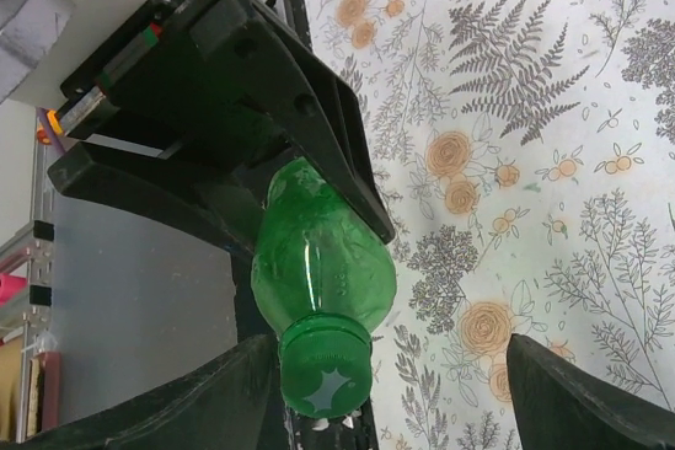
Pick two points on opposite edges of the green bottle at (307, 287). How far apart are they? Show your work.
Physical span ≈ 5.6 cm
Opposite edges: (252, 275), (389, 305)
Apparent span = √((389 - 252)² + (305 - 275)²) = 140 px
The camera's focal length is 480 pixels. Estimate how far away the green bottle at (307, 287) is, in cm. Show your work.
Distance from the camera = focal length · physical span / apparent span = 480 · 5.6 / 140 = 19.2 cm
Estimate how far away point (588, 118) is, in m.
0.341
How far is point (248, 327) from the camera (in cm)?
47.7
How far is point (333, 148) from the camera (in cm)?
20.0
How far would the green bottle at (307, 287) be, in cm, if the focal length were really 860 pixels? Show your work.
Distance from the camera = focal length · physical span / apparent span = 860 · 5.6 / 140 = 34.4 cm
